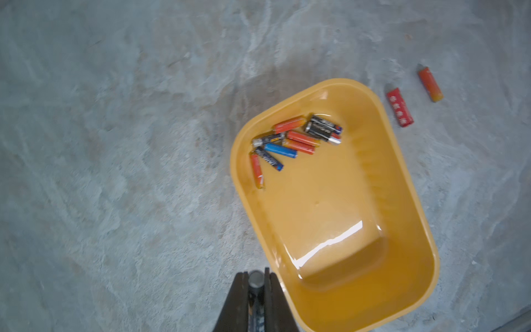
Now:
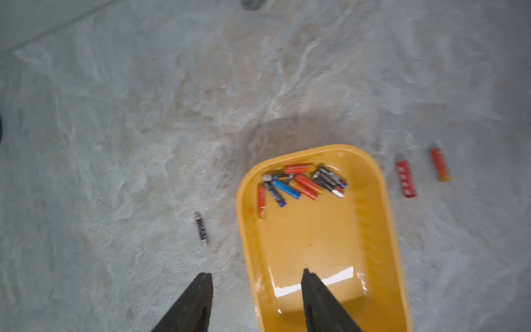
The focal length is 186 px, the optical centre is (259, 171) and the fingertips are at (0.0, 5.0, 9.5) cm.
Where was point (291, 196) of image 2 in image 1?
[286, 156]
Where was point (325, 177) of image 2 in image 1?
[318, 127]
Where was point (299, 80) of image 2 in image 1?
[269, 28]
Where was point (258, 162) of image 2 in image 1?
[243, 125]
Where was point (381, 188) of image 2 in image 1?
[382, 118]
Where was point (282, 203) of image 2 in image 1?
[279, 167]
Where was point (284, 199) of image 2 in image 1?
[281, 162]
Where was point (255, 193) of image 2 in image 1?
[248, 163]
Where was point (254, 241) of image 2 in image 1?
[260, 214]
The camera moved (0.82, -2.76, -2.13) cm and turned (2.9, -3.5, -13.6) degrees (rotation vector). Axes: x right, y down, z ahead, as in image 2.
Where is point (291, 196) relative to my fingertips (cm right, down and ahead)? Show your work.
Same point in image 1: (286, 156)
Lens distortion: small, but non-square pixels can throw off triangulation
Depth ≈ 26.3 cm
Right of the camera ≈ 4.5 cm
Down from the camera ≈ 3.3 cm
From the fingertips = (right, down, depth) − fingertips = (4.5, 3.3, 26.3) − (0.0, 5.0, 9.5) = (4.5, -1.7, 16.8) cm
Is that point where the fingertips would close? no
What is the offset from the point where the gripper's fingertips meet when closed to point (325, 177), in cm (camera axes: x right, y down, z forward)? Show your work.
Same point in image 1: (318, 127)
Lens distortion: small, but non-square pixels can throw off triangulation
Depth ≈ 25.3 cm
Right of the camera = (x − centre x) × depth ÷ focal length = (325 − 259) × 25.3 ÷ 186 = 9.0 cm
Down from the camera = (y − centre y) × depth ÷ focal length = (177 − 171) × 25.3 ÷ 186 = 0.8 cm
From the fingertips = (right, down, depth) − fingertips = (9.0, 0.8, 25.3) − (0.0, 5.0, 9.5) = (9.0, -4.2, 15.8) cm
Is that point where the fingertips would close? no
